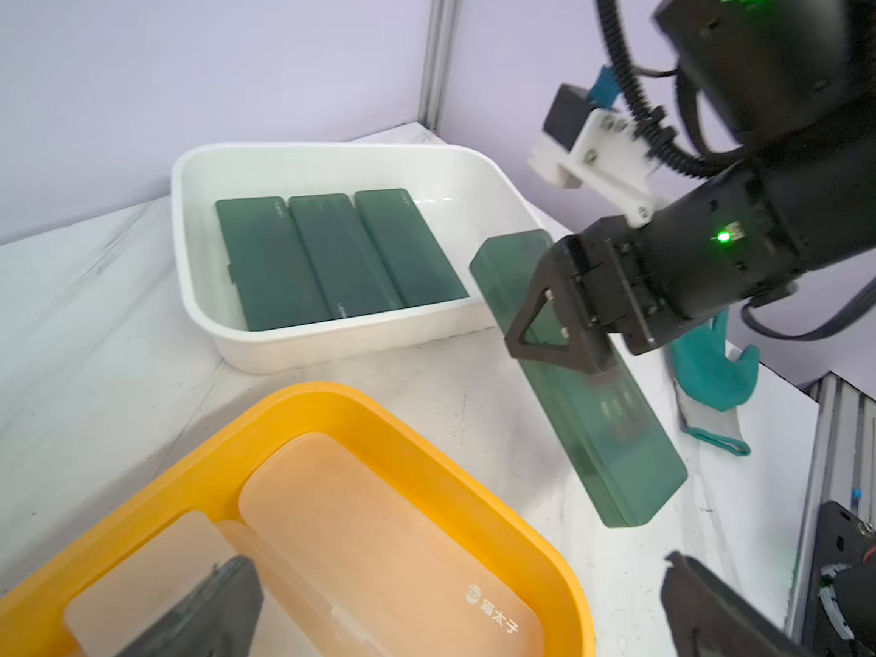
How much do the fingers need to go left or right to get in line with the yellow tray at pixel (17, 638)?

21.0 centimeters to the left

Distance of the yellow tray from the lens?

19.0 centimeters

Work out whether, in its camera frame, the gripper shifts up or down to point straight at the yellow tray.

down

